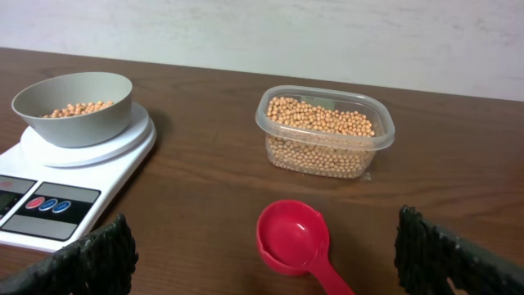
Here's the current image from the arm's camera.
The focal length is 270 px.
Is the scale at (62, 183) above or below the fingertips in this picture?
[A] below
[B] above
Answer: B
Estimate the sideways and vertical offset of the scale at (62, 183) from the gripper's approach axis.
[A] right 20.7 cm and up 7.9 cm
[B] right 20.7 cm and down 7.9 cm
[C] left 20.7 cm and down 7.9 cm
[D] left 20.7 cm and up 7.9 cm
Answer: C
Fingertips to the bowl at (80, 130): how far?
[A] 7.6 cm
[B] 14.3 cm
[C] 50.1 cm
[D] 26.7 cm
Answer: D
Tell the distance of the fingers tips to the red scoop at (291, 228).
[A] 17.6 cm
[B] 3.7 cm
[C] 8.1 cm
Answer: A
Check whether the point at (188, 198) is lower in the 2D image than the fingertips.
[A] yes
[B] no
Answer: B
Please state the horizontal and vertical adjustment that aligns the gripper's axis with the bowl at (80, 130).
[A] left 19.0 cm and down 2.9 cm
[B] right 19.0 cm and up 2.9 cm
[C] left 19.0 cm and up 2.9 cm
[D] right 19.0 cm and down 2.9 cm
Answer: A
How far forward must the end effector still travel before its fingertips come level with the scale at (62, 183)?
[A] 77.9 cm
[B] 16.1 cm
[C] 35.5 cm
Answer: B
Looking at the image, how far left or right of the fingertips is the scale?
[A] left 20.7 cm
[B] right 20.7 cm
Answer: A
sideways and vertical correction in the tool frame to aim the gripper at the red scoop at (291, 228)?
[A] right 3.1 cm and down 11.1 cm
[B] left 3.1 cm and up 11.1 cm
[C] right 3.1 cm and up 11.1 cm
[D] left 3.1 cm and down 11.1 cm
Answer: A
